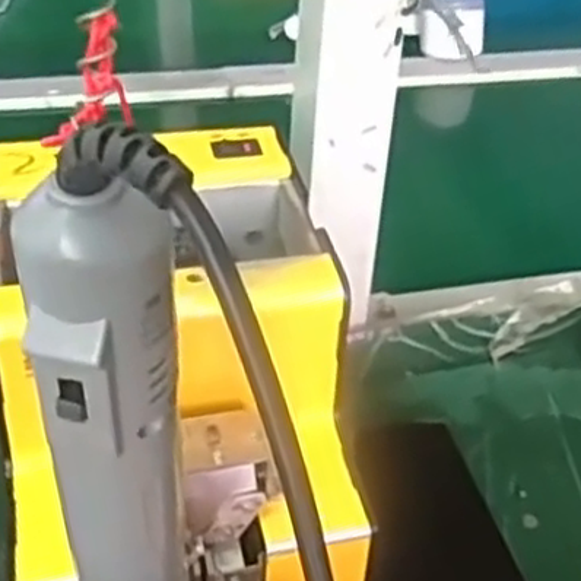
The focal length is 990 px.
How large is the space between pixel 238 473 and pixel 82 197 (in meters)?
0.178

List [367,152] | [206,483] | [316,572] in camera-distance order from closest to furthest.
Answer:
1. [316,572]
2. [206,483]
3. [367,152]

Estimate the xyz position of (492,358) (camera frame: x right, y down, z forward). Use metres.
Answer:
(0.113, 0.038, 0.546)

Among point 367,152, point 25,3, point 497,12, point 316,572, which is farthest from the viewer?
point 497,12

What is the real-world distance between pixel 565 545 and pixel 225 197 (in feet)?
0.726

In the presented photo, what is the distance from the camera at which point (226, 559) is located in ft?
1.161

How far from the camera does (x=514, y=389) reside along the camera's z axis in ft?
1.742

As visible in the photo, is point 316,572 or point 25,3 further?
point 25,3

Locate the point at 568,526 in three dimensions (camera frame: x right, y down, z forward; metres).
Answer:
(0.131, 0.111, 0.459)

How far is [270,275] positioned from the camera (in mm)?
364

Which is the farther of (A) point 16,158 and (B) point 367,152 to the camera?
(B) point 367,152

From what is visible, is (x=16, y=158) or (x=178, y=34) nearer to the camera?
(x=16, y=158)

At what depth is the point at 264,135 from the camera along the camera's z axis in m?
0.435

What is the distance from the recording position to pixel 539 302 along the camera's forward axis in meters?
0.561

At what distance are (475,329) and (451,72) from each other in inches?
16.42

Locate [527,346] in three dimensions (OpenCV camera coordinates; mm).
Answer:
(135, 32, 552)

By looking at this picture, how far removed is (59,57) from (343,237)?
2.360 ft

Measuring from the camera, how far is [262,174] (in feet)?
1.380

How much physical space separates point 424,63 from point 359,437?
0.505m

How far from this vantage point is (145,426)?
0.241 m

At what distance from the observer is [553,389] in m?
0.534

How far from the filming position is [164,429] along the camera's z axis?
0.244 metres

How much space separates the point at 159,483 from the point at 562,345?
1.169 ft
